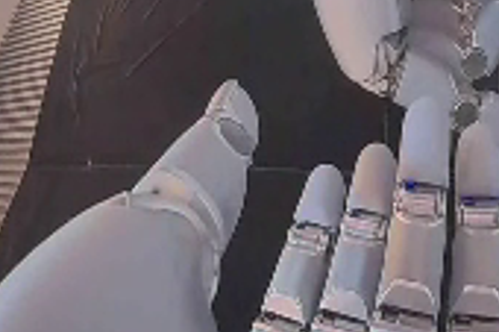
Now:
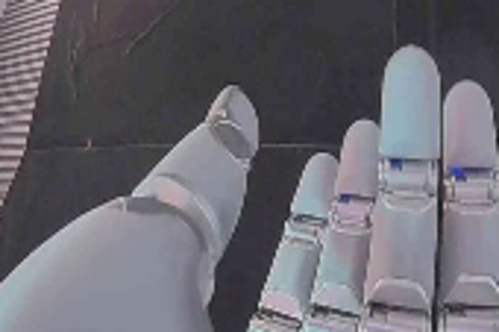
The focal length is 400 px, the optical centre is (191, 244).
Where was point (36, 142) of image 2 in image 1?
[38, 158]
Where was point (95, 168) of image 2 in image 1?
[96, 187]
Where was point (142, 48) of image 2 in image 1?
[143, 71]
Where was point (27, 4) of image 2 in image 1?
[31, 22]
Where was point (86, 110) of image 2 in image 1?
[88, 129]
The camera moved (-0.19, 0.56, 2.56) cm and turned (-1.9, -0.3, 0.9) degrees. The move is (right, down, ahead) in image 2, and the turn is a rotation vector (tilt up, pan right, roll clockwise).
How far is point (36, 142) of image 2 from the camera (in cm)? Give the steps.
Same point in image 1: (38, 158)
Lens distortion: too large to triangulate
Estimated depth ≈ 108.2 cm
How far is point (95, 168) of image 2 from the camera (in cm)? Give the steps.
Same point in image 1: (96, 187)
Lens distortion: too large to triangulate
Estimated depth ≈ 93.2 cm
